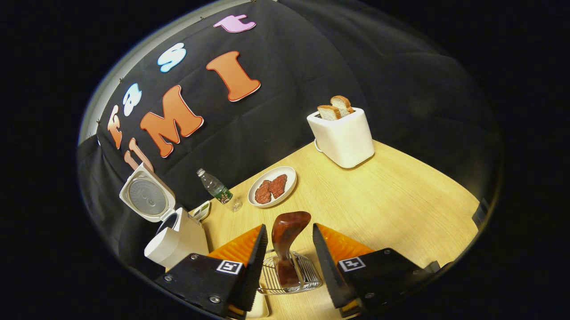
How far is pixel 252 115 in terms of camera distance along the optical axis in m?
0.616

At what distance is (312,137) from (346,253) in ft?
2.226

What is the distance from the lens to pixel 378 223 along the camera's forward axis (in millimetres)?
202

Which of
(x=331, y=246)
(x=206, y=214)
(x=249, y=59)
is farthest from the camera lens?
(x=206, y=214)

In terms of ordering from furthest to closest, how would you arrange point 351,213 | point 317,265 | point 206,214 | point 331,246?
point 206,214 → point 351,213 → point 317,265 → point 331,246

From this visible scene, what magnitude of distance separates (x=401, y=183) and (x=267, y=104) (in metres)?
0.616

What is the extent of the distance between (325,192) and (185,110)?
28.50 inches

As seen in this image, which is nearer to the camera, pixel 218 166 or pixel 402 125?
pixel 402 125

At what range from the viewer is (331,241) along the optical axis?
0.330 ft

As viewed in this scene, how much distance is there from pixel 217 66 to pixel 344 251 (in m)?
0.790

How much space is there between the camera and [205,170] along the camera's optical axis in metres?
0.691

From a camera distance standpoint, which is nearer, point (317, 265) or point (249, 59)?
point (317, 265)

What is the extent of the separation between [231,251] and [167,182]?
932mm

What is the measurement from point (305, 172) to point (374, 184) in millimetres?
255

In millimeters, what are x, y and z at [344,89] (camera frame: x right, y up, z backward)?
(304, 434, -598)

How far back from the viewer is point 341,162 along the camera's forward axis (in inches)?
14.95

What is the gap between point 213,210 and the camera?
0.614 m

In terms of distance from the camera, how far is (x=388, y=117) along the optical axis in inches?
21.04

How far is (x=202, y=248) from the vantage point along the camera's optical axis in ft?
1.006

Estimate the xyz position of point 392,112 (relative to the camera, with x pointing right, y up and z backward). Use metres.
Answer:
(0.515, 0.276, -0.496)

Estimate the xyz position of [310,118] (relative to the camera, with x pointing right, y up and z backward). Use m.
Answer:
(0.082, 0.164, -0.434)

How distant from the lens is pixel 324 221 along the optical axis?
0.285 metres

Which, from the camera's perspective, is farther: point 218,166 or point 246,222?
point 218,166
